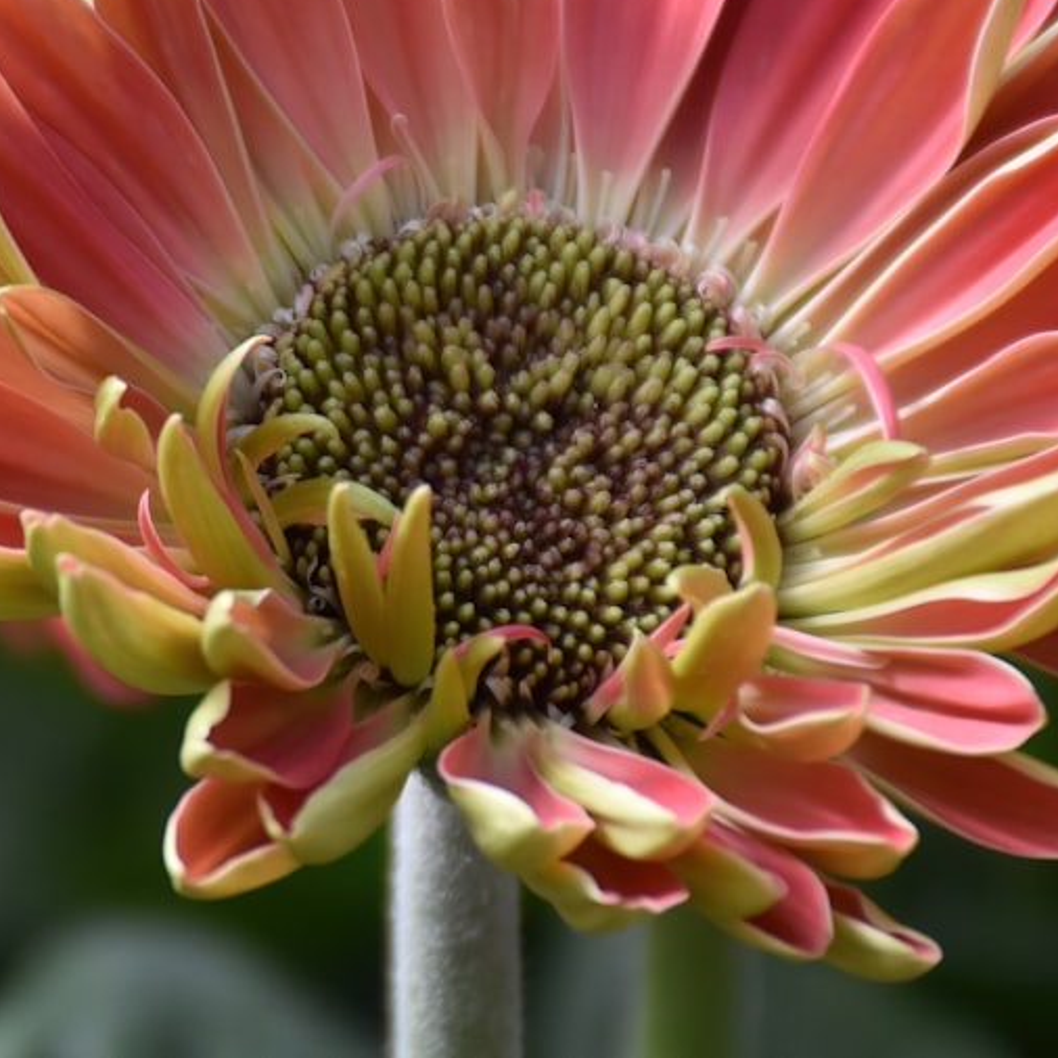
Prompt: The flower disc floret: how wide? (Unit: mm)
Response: Around 32 mm

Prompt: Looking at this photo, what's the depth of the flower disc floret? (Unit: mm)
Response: Around 242 mm

